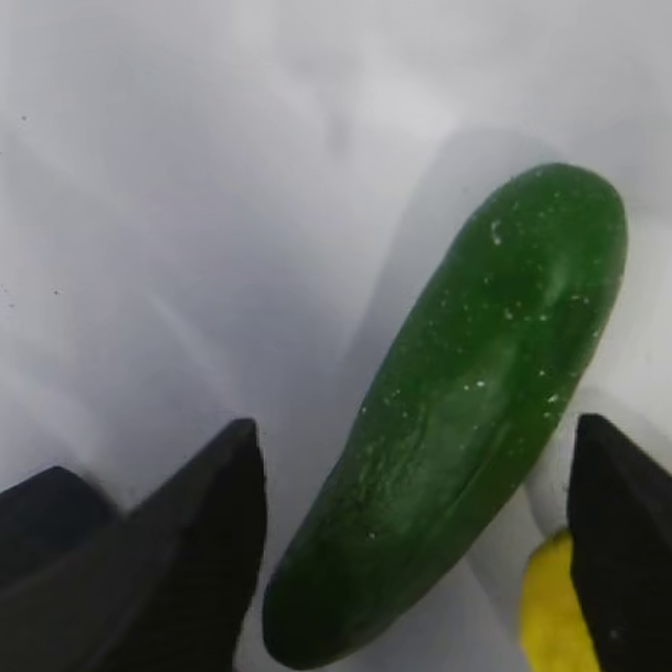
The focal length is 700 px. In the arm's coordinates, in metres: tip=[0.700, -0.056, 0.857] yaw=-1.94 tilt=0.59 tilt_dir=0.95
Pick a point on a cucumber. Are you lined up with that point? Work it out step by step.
Cucumber: at (457, 416)
Spot straight below the gripper: (483, 408)
Gap right in the image ≈ -0.005 m
Gap up in the image ≈ -0.003 m
Image right, in the arm's axes = (cos(yaw), sin(yaw)) = (cos(-1.94), sin(-1.94)) = (-0.361, -0.933)
Image up, in the arm's axes = (-sin(yaw), cos(yaw)) = (0.933, -0.361)
Move = gap right · image right + gap up · image up = -0.005 · (-0.361, -0.933) + (-0.003) · (0.933, -0.361) = (-0.001, 0.006) m
New position = tip + move = (0.700, -0.056) + (-0.001, 0.006) = (0.699, -0.050) m
Length of the move = √((-0.001)² + 0.006²) = 0.006 m
Lined up (within 0.02 m)? 0.006 < 0.02, so yes
